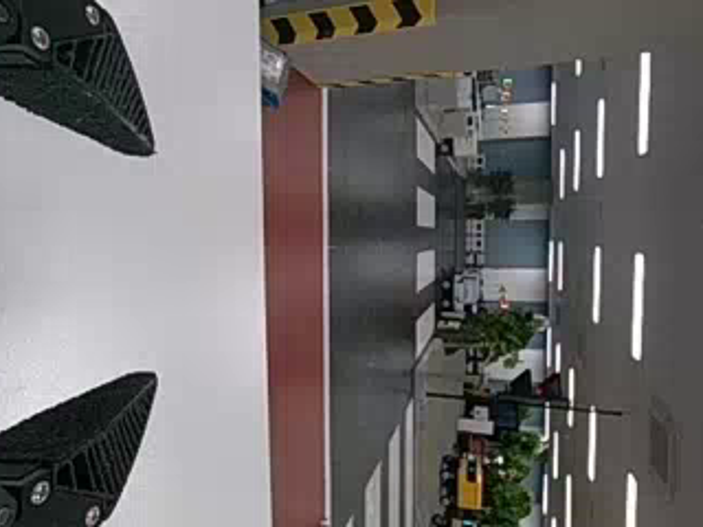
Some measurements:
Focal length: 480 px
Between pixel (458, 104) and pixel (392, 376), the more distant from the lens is pixel (458, 104).
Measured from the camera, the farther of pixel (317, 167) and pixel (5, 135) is pixel (317, 167).
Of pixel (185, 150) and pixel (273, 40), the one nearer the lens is pixel (185, 150).
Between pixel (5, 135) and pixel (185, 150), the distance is 0.16 m.
